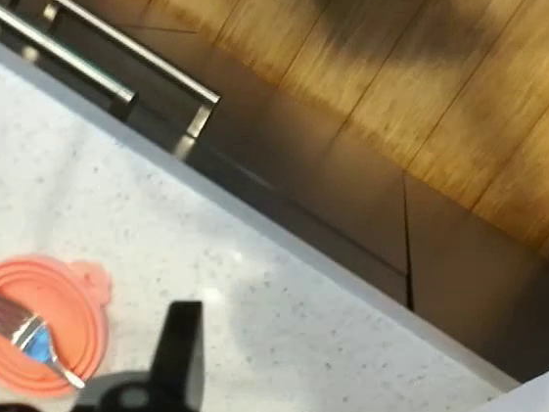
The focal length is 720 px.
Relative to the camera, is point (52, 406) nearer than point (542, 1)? Yep
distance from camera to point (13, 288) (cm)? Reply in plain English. 43.7 cm, roughly.
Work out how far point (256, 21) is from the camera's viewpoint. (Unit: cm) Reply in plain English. It's about 130.7 cm away.
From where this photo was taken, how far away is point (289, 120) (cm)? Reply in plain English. 102.1 cm.
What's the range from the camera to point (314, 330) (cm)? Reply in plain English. Somewhere near 41.8 cm.
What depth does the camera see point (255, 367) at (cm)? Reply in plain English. 42.9 cm from the camera.
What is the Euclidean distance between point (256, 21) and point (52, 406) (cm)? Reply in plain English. Best guess: 97.6 cm.
